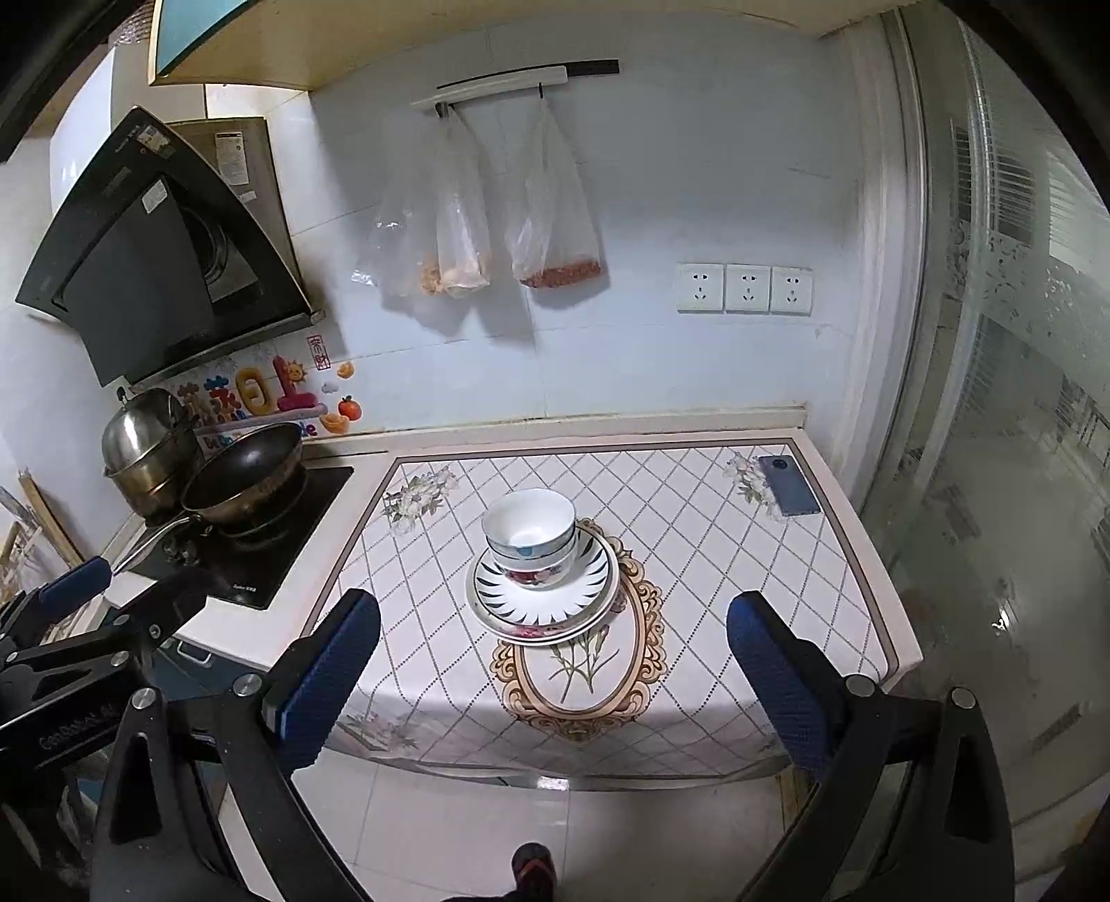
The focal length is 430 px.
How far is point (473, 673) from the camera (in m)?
0.484
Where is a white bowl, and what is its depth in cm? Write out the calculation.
Pixel: (526, 524)
Endpoints: (484, 533), (574, 516)
Apparent span = √((574 − 484)² + (533 − 516)²) = 92 px
Real span ≈ 11.4 cm
Depth = focal length × real span / apparent span = 430 × 11.4 / 92 = 53.3 cm
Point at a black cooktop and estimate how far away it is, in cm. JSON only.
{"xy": [248, 571], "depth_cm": 65.3}
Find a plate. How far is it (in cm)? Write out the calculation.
Pixel: (576, 590)
Endpoints: (473, 611), (618, 568)
Apparent span = √((618 − 473)² + (611 − 568)²) = 151 px
Real span ≈ 19.5 cm
Depth = focal length × real span / apparent span = 430 × 19.5 / 151 = 55.5 cm
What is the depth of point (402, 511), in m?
0.758
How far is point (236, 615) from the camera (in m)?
0.574
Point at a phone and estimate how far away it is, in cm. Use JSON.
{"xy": [796, 499], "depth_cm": 65.1}
